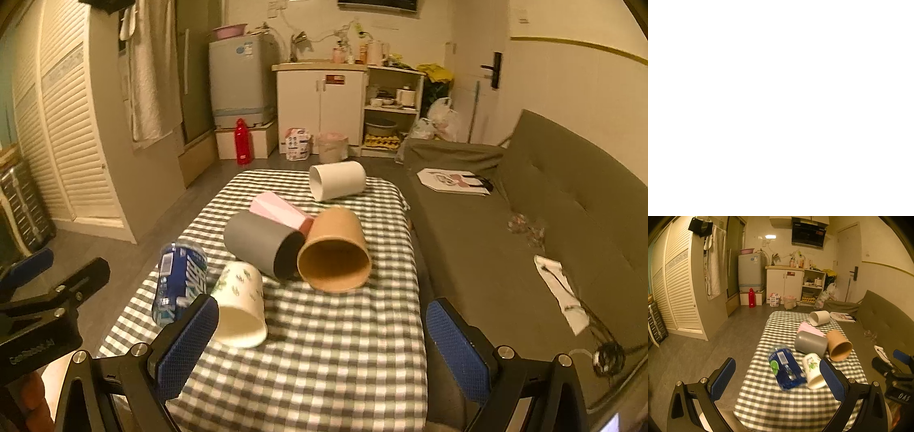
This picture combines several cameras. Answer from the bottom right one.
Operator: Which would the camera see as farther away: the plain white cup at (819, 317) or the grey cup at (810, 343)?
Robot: The plain white cup, by depth.
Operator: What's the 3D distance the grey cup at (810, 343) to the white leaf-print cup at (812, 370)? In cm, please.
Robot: Looks like 9.2 centimeters.
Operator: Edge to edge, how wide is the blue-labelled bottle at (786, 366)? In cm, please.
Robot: About 6.1 centimeters across.
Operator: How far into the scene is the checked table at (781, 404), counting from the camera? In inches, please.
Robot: Depth: 7.6 inches.
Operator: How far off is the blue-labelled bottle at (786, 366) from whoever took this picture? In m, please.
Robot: Around 0.217 meters.
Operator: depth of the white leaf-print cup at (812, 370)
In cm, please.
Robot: Looks like 21.6 centimeters.
